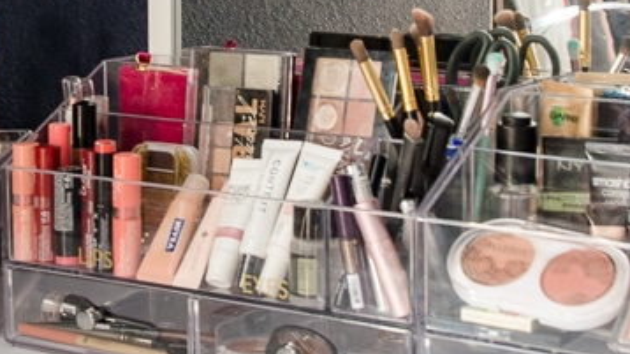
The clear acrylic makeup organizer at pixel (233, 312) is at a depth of 178.1 centimetres.
